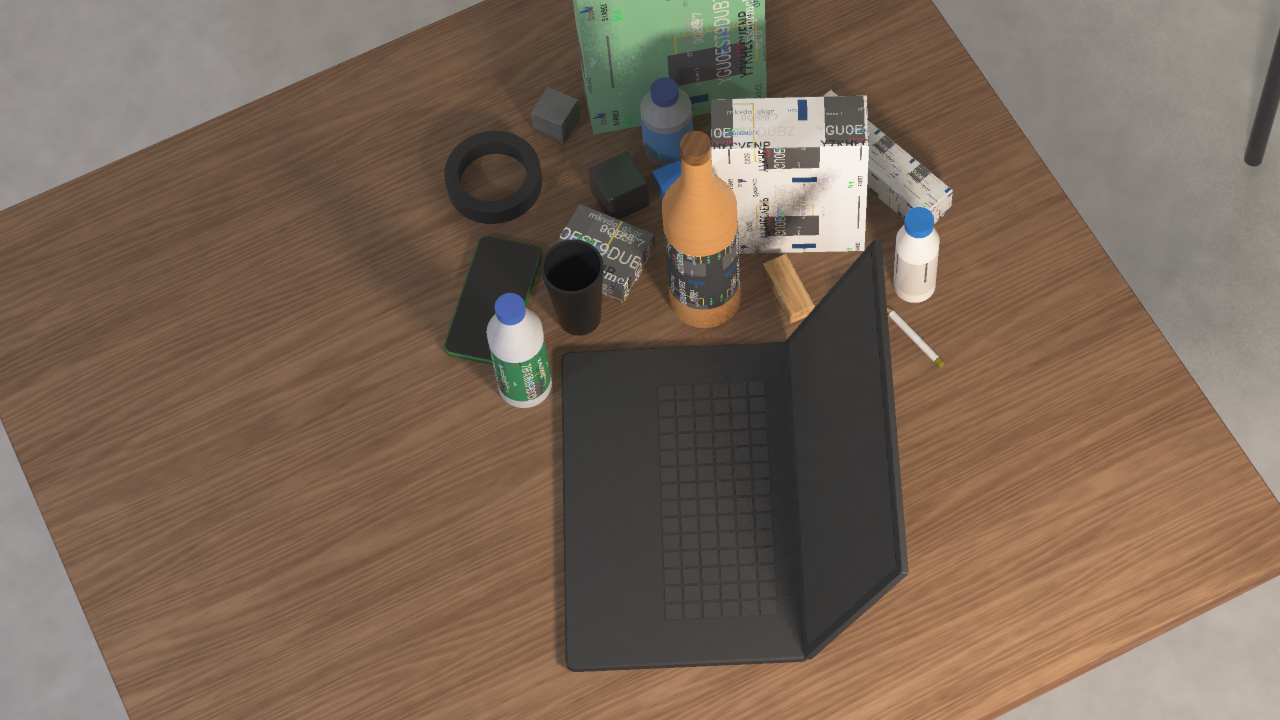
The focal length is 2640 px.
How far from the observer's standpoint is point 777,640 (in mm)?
2616

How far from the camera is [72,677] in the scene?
366.5cm

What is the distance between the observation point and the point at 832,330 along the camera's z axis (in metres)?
2.659

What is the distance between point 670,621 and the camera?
263.1cm

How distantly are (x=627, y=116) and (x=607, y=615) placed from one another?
1.930 ft

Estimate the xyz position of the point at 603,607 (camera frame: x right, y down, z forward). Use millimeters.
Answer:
(-37, 248, 2642)

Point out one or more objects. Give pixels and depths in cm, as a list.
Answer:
- bottle (518, 353): 266.3 cm
- box (614, 248): 281.9 cm

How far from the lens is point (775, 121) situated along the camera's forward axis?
267.2 centimetres

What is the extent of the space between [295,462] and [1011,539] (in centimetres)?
74.4

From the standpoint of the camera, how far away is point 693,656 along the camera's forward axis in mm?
2612

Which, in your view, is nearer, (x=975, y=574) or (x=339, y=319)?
(x=975, y=574)

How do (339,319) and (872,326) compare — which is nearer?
(872,326)

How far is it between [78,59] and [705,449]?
1.822 metres

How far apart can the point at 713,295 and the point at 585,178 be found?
24.6cm

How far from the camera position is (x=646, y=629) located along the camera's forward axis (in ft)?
8.624

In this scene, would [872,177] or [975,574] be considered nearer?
[975,574]

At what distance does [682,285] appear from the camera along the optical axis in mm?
2734

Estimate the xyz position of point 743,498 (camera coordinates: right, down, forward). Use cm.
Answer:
(10.6, 14.1, 269.0)
